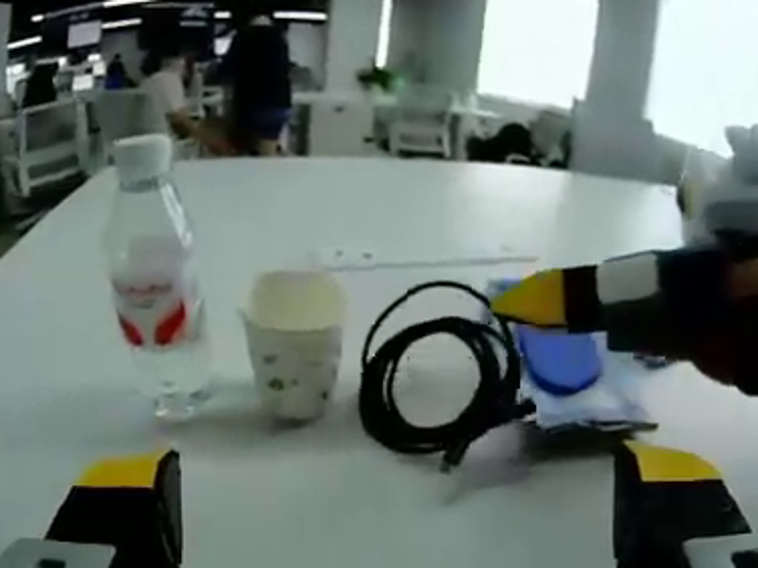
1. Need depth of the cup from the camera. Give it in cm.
27.6 cm
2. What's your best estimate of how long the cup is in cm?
9.5 cm
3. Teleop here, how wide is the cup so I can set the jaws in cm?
5.2 cm
